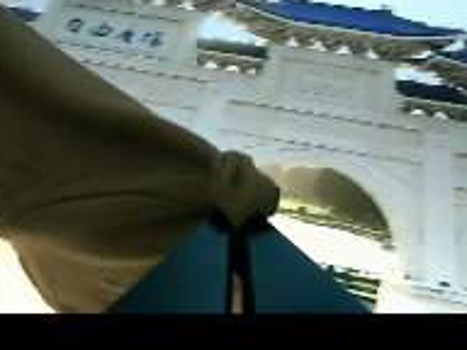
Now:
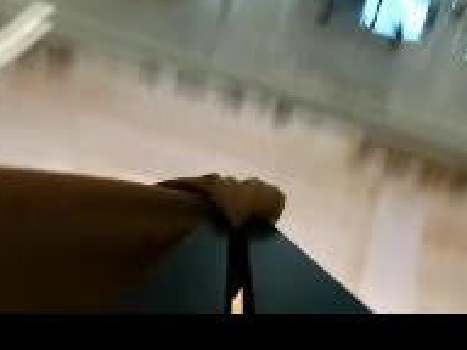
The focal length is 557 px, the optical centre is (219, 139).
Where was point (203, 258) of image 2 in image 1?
on the gripper
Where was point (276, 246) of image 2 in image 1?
on the gripper
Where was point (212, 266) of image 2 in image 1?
on the gripper
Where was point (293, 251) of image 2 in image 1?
on the gripper
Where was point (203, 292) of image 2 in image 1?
on the gripper
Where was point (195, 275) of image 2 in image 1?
on the gripper
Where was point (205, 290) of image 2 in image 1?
on the gripper
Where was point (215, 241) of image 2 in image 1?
on the gripper
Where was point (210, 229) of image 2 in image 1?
on the gripper
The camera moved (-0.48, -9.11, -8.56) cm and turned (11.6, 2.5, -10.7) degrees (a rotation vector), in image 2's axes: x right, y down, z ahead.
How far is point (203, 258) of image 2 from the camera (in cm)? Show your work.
Match in image 1: it moves with the camera, so can't triangulate
Depth ≈ 12.3 cm
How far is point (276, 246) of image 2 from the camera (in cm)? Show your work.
Match in image 1: it moves with the camera, so can't triangulate
Depth ≈ 13.3 cm
